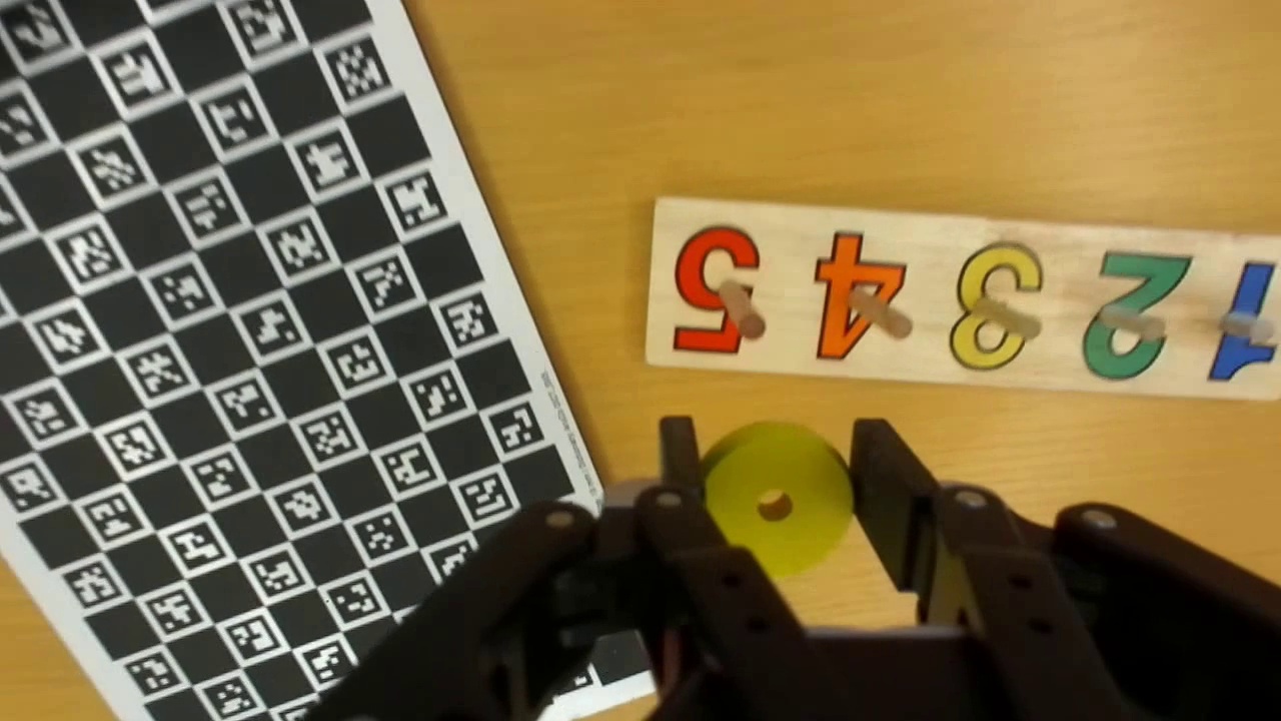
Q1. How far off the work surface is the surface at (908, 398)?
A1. 0 millimetres

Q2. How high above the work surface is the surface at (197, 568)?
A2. 17 millimetres

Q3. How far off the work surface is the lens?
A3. 241 millimetres

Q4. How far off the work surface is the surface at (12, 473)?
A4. 19 millimetres

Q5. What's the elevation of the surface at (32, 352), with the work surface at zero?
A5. 16 millimetres

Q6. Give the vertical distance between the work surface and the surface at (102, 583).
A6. 19 millimetres

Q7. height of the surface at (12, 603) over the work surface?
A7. 0 millimetres

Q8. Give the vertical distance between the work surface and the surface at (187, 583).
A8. 17 millimetres

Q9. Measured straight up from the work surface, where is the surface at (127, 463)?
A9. 16 millimetres

